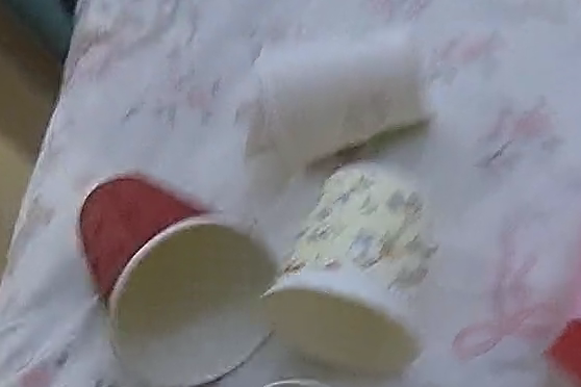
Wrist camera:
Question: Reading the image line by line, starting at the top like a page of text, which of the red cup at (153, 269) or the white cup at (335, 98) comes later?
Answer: The red cup

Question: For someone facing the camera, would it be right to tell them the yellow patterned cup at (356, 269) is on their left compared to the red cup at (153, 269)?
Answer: Yes

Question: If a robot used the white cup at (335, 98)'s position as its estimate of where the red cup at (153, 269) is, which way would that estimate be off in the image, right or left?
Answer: Right

